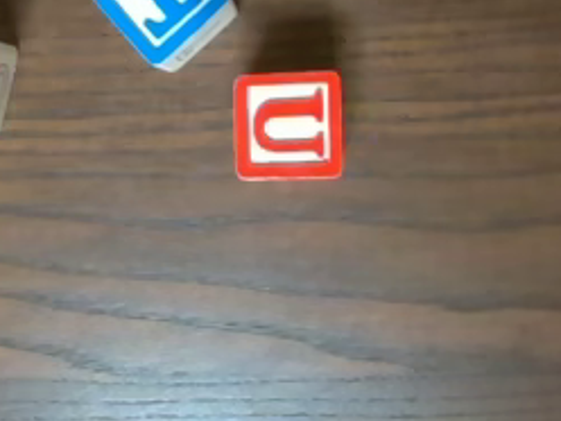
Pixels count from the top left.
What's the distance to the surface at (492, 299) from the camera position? I'd say 24.5 centimetres.
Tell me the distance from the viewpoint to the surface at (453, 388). Maybe 24.9 centimetres.
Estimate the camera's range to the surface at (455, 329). 24.7 centimetres or so.
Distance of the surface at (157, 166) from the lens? About 24.2 centimetres from the camera.
